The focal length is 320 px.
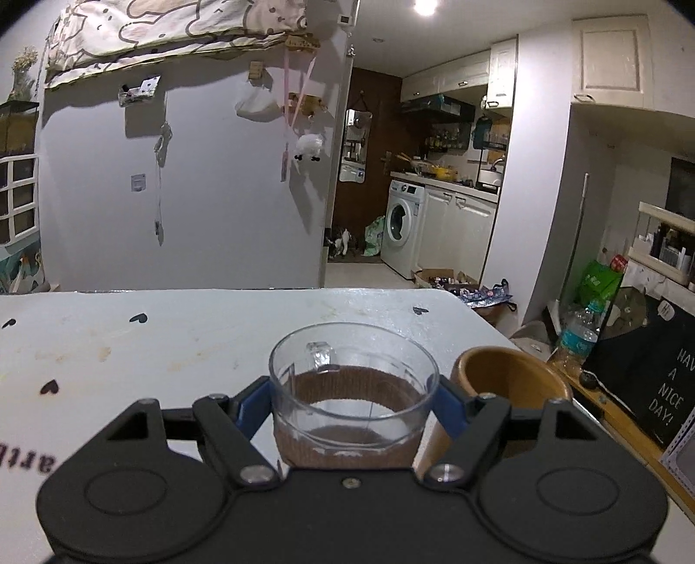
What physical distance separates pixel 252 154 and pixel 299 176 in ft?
0.569

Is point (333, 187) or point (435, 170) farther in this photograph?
point (435, 170)

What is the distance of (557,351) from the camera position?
4.312 feet

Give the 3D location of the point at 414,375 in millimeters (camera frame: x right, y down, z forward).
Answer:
(27, 34, 143)

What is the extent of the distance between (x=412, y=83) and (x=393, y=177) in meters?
1.009

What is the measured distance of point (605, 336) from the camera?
1105mm

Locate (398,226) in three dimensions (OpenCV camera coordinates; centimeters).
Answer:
(40.3, -68.3, 290.2)

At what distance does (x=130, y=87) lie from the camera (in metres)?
0.674

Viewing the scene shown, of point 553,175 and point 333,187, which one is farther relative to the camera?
point 553,175

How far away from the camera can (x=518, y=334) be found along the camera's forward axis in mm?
1548

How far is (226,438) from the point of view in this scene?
0.067 meters

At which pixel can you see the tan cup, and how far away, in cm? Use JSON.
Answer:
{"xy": [511, 382], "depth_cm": 18.8}

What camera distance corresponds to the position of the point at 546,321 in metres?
1.482

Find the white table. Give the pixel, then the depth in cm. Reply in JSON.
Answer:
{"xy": [173, 339], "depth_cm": 34.5}

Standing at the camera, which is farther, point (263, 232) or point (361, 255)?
point (361, 255)

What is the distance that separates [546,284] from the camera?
1445 mm

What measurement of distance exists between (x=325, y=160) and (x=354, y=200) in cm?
226.4

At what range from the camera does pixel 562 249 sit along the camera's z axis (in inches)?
54.10

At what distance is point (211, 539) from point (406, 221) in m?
2.810
